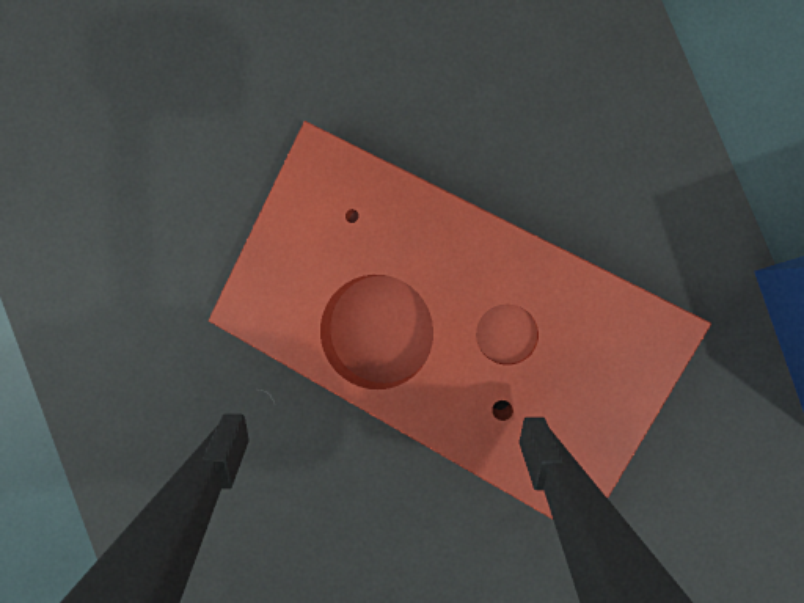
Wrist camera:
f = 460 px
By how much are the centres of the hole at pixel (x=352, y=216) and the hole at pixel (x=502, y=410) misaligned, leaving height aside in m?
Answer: ~0.08 metres
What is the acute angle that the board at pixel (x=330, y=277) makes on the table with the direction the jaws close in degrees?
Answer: ~27 degrees
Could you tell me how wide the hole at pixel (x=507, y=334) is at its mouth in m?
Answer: ~0.02 metres
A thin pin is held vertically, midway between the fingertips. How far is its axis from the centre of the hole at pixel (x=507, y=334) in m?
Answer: ~0.05 metres
